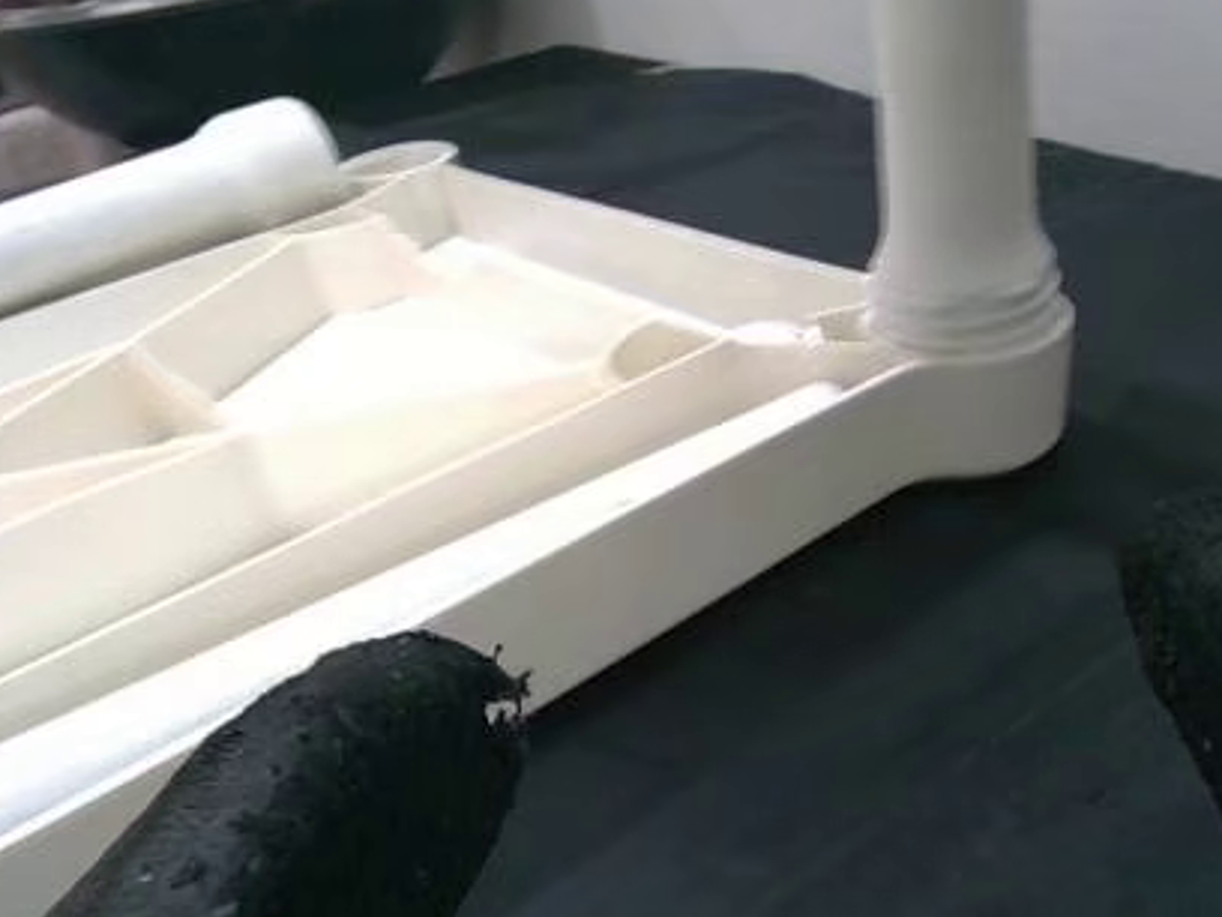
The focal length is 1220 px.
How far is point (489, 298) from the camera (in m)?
0.40
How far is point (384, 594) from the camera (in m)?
0.23
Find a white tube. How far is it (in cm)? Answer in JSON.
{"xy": [253, 172], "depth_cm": 39.4}
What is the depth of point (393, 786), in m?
0.08
